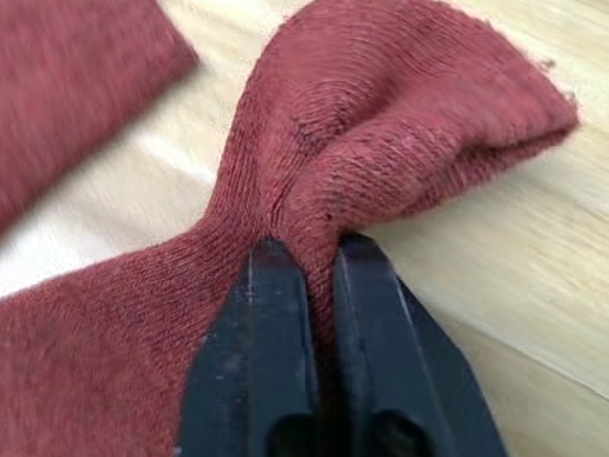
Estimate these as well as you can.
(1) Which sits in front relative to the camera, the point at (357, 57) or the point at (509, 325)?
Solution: point at (357, 57)
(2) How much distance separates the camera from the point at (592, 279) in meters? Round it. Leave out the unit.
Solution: 0.12
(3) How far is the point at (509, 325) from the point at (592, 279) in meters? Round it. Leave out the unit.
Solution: 0.02
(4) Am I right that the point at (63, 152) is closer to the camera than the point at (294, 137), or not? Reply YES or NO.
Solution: NO
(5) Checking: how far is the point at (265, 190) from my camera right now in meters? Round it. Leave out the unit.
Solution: 0.10
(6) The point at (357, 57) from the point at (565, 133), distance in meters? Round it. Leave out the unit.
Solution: 0.04
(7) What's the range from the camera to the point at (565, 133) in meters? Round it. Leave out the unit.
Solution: 0.10
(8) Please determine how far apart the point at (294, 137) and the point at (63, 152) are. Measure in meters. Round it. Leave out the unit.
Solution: 0.06
